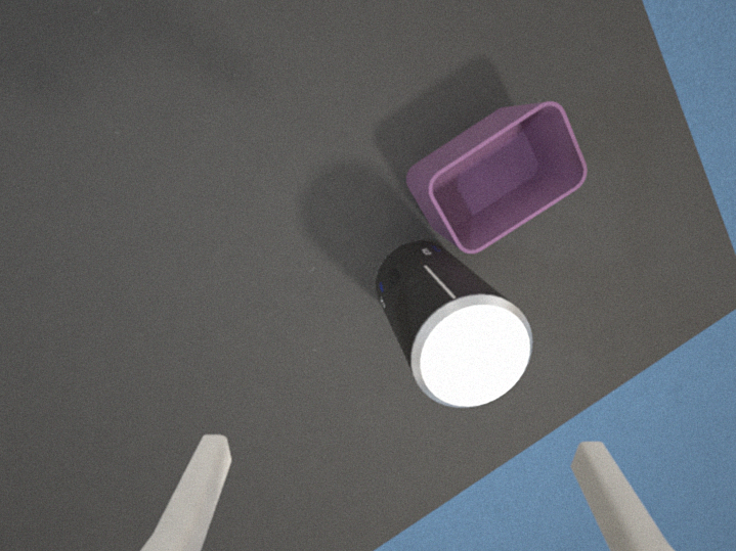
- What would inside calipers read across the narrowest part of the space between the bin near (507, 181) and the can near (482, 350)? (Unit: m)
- around 0.008 meters
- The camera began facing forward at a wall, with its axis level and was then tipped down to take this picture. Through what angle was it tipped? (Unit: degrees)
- around 70°
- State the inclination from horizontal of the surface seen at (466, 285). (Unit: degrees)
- around 90°
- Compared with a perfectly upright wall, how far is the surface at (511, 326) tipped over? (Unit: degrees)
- around 90°
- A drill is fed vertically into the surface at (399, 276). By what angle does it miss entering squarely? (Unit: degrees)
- around 90°
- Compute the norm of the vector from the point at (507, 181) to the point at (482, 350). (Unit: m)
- around 0.152 meters
